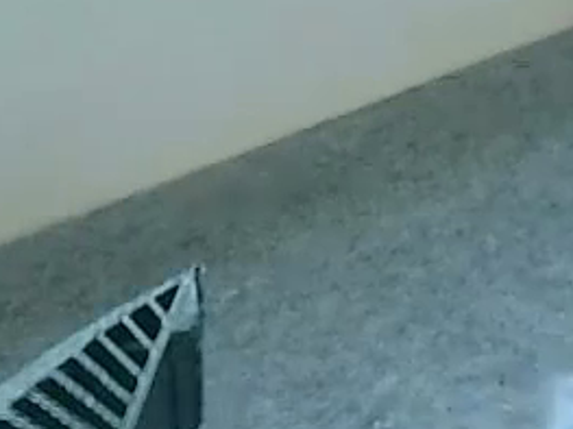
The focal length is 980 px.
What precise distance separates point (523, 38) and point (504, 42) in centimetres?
1.6

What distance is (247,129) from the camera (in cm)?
60.1

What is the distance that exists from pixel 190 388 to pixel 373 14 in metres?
0.51

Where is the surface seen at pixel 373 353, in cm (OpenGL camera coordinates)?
(3.8, -6.1, -44.3)

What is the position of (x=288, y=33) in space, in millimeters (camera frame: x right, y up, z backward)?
(1, 109, -586)

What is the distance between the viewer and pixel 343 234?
1.703 ft

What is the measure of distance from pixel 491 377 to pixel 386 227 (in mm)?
118

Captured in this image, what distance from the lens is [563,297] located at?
0.46 metres

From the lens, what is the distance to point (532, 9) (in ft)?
2.17

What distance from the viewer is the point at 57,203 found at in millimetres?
566

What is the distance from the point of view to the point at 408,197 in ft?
1.77

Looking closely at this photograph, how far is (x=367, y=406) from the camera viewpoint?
41.9 cm

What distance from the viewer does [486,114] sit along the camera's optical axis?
0.60 meters

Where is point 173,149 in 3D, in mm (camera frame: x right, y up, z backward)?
(-68, 39, -584)

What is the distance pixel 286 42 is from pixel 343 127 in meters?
0.07

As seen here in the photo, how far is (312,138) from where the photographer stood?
1.986 feet

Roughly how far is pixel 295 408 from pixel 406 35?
289mm

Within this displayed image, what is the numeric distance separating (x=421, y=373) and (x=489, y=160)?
0.17m
